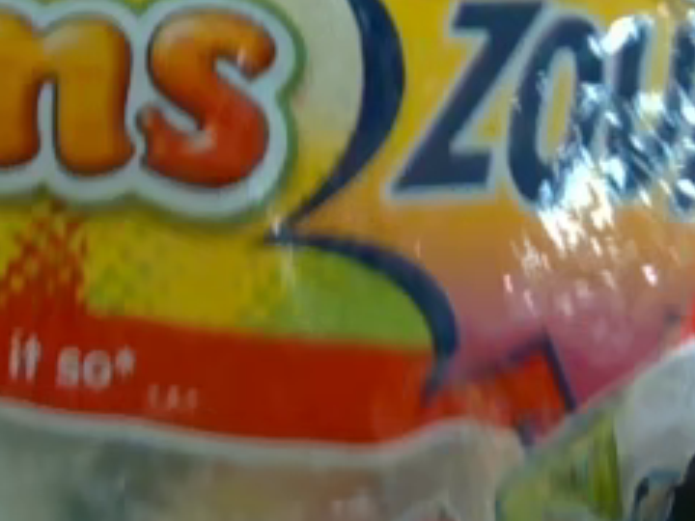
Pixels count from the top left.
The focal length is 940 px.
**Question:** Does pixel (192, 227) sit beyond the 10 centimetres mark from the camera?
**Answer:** no

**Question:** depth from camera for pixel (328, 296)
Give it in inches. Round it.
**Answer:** 3 inches

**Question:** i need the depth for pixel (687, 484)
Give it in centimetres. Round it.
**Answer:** 10 centimetres

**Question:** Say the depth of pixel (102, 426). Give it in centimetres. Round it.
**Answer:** 7 centimetres

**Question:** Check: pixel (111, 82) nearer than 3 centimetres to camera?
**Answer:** no

